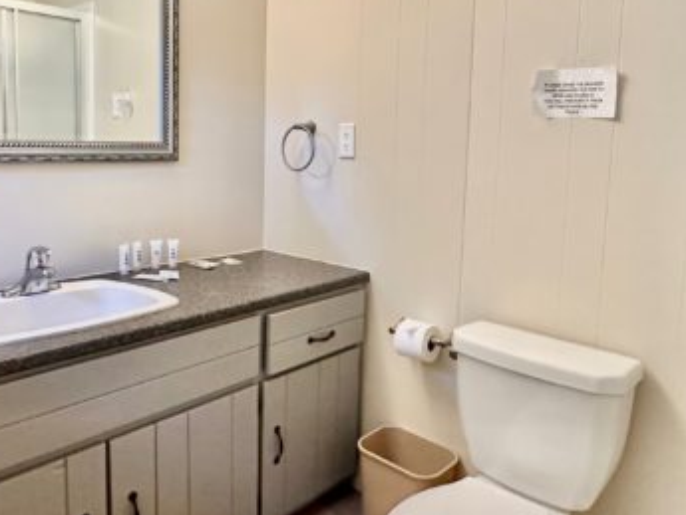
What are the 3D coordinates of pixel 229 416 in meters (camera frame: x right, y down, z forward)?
(-0.33, 0.45, 1.74)

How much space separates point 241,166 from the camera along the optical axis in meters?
2.30

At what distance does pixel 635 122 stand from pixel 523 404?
77 cm

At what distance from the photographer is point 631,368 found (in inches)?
56.5

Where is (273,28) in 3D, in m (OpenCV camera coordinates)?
(-0.28, -0.93, 2.24)

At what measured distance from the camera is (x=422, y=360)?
1.91m

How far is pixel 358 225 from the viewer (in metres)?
2.09

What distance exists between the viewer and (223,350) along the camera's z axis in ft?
5.50

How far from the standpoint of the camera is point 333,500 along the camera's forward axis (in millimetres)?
2225

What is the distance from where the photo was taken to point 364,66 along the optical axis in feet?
6.45

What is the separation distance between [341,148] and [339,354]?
29.1 inches

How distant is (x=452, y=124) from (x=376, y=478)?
45.4 inches

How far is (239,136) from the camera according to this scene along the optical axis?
2.28 meters

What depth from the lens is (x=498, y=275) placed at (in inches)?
68.6

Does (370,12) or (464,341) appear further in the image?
(370,12)

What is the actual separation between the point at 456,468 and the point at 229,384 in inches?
30.5

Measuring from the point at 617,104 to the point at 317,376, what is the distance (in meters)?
1.25

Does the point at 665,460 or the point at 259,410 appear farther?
the point at 259,410

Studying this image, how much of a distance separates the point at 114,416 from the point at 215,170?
3.48 ft

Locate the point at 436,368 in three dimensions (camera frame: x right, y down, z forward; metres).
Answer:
(0.31, 0.36, 1.95)
